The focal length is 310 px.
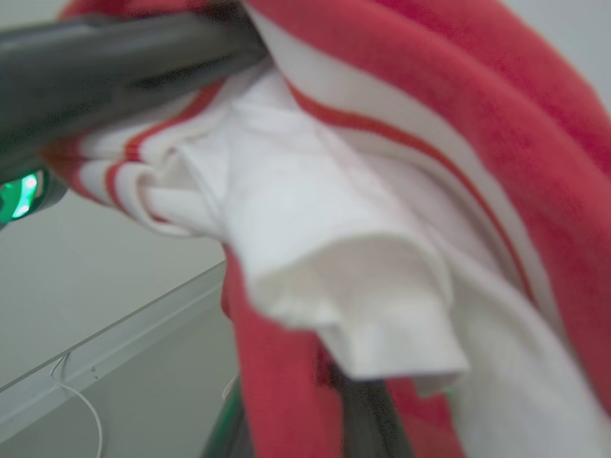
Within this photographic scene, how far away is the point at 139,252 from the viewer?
659 millimetres

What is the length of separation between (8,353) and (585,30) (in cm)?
98.9

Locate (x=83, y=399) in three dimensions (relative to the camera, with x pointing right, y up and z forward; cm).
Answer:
(-33.3, -25.5, 44.6)

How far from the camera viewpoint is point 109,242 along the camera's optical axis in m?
0.583

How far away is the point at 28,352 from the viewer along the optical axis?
1.696 ft

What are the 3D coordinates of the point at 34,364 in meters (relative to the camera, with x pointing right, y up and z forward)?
(-0.473, -0.235, 0.522)

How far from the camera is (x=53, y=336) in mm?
540

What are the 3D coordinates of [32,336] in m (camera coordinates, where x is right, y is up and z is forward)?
(-0.471, -0.185, 0.520)

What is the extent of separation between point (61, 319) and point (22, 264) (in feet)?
0.374

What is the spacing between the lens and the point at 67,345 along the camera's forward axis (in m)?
0.554

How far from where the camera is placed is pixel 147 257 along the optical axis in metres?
0.674

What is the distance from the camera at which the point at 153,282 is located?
693 mm

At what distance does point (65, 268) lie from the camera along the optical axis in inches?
21.38

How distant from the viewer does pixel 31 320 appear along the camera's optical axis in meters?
0.518
